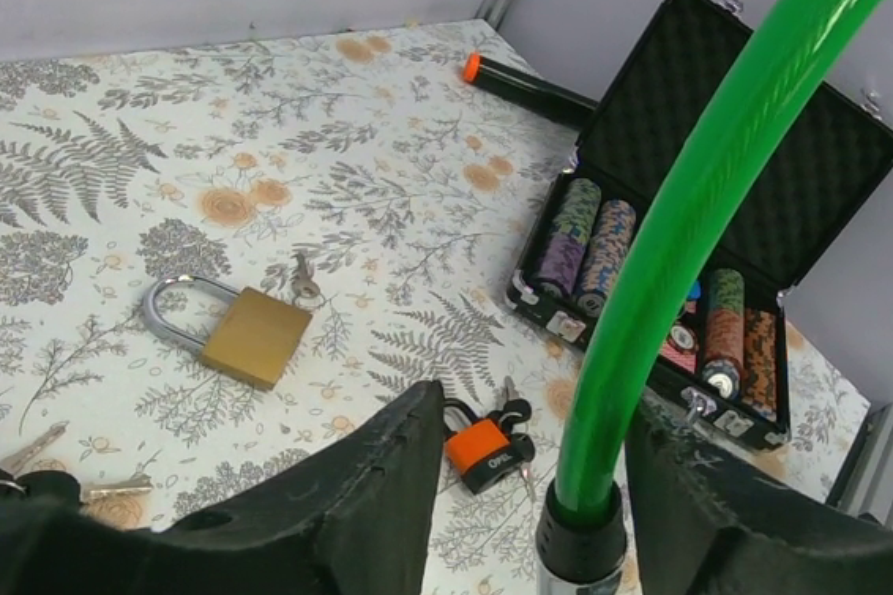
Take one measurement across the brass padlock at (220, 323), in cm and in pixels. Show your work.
Actual span ≈ 10.1 cm
Opposite edges: (147, 293), (293, 354)
Span in pixels = √((293 − 147)² + (354 − 293)²) = 158 px
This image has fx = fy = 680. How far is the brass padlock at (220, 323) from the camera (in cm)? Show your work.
Distance from the camera = focal length × actual span ÷ span in pixels = 680 × 10.1 ÷ 158 = 43.5 cm
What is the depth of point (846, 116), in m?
0.70
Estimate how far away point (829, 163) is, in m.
0.72
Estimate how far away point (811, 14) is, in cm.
8.7
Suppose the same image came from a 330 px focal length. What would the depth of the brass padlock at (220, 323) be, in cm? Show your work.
Distance from the camera = focal length × actual span ÷ span in pixels = 330 × 10.1 ÷ 158 = 21.1 cm
